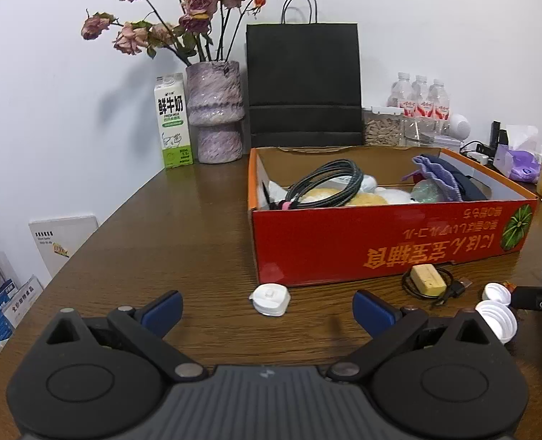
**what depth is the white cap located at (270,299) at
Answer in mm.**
The white cap located at (270,299) sits about 192 mm away.

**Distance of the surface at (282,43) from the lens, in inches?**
Its depth is about 19.5 in.

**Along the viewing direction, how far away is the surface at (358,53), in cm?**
Close to 48.6 cm.

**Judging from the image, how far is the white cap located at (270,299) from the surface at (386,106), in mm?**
Looks like 674 mm.

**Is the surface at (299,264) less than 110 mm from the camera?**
No.

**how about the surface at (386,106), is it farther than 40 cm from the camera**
Yes.

